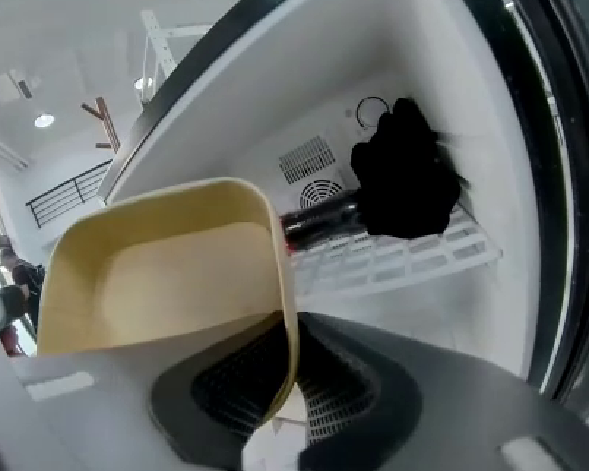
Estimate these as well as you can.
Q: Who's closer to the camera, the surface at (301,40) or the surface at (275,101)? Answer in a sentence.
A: The surface at (301,40) is the nearer one.
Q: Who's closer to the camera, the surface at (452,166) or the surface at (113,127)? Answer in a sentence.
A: The surface at (452,166) is the nearer one.
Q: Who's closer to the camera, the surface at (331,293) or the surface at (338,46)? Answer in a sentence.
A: The surface at (338,46) is the nearer one.
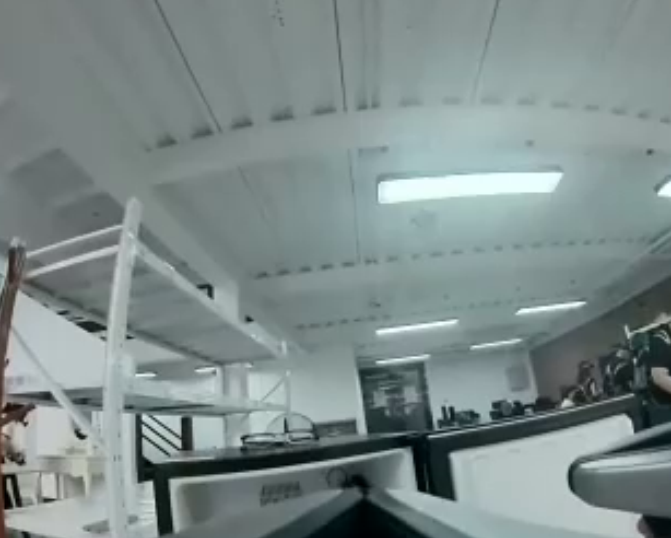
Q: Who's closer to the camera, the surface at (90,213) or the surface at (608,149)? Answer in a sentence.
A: The surface at (608,149) is the nearer one.
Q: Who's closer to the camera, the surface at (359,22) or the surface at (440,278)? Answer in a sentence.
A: The surface at (359,22) is the nearer one.
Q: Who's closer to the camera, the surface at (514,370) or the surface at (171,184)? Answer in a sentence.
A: The surface at (171,184) is the nearer one.
